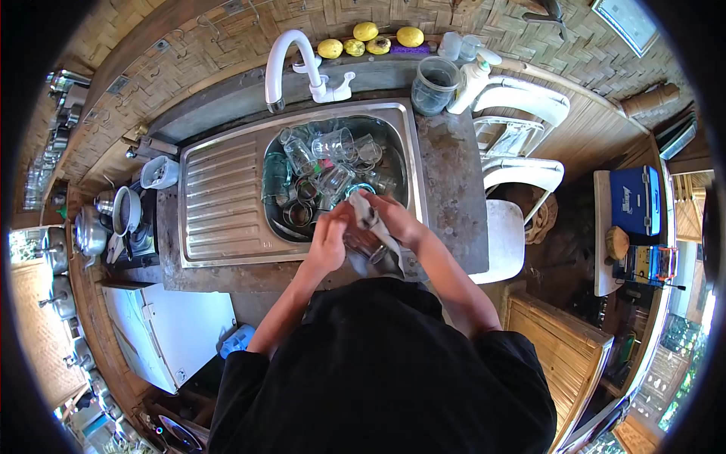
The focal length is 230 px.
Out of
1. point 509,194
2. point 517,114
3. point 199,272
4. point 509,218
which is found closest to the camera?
point 199,272

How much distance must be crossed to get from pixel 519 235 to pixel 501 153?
0.413 meters

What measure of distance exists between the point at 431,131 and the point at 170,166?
2.561 feet

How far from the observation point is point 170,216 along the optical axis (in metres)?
0.568

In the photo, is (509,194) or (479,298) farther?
(509,194)

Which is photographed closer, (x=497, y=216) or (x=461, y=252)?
(x=461, y=252)

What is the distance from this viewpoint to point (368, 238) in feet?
1.264

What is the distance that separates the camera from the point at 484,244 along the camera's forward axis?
1.774ft

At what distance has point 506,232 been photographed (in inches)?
37.23

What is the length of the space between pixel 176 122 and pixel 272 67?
0.502m

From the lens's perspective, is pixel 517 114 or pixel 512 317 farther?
pixel 512 317

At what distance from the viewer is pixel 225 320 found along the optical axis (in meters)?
1.286

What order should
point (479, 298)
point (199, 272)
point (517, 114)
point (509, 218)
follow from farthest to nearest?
point (509, 218), point (517, 114), point (199, 272), point (479, 298)

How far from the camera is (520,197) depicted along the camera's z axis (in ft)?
3.678

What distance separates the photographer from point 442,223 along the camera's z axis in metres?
0.544

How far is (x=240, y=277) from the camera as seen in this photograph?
56.8cm

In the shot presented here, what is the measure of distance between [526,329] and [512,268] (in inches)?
16.82

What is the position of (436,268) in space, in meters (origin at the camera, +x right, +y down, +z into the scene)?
(0.117, 0.052, 0.374)

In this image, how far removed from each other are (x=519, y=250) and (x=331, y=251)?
99.0 centimetres

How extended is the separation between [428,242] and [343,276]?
26.3 cm

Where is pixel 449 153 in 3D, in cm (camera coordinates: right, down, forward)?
(21.0, -21.1, 53.3)

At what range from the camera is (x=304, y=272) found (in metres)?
0.361

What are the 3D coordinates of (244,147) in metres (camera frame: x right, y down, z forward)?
(-0.338, -0.251, 0.551)
